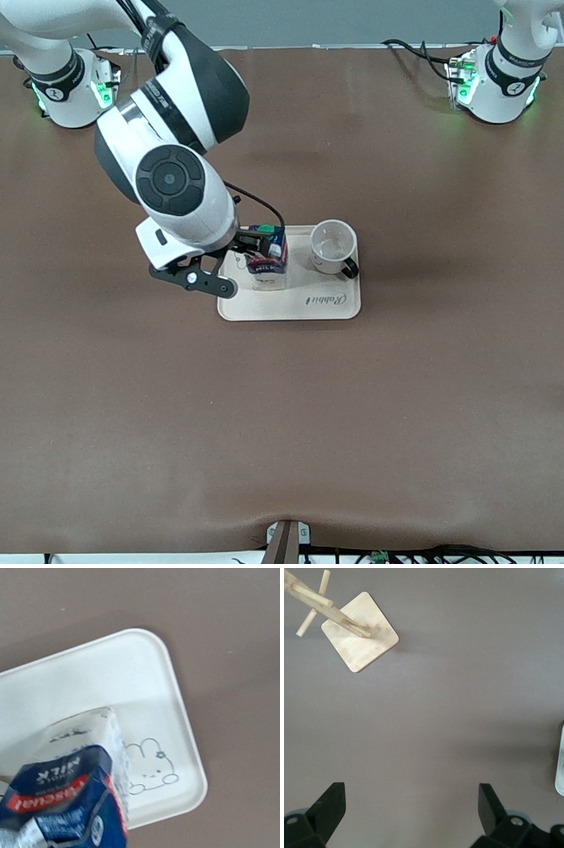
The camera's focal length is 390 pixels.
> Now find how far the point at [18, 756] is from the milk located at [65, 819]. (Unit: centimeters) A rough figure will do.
22 cm
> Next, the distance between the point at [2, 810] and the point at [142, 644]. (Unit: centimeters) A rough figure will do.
21 cm
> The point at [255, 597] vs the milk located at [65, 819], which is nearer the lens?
the milk located at [65, 819]
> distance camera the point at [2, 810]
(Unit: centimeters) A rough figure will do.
25 cm
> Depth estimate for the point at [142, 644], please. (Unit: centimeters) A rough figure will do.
39 cm
